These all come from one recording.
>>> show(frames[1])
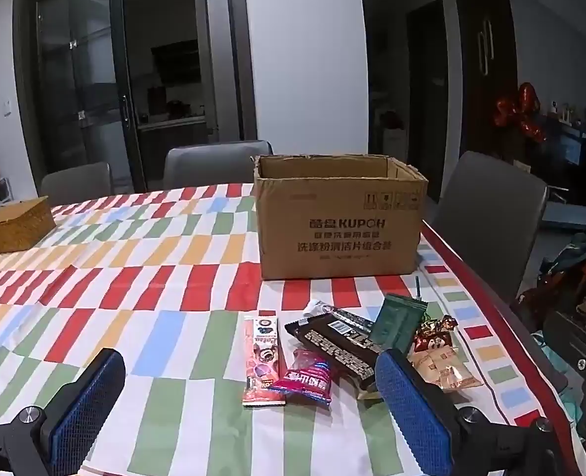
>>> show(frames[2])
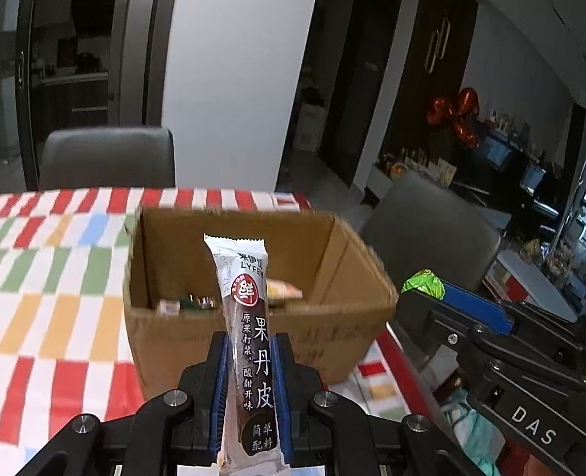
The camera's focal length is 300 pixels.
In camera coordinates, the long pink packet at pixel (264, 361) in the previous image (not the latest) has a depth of 0.29 m.
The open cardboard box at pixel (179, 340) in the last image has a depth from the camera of 0.20 m.
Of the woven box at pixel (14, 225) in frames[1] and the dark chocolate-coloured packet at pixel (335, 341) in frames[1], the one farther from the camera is the woven box.
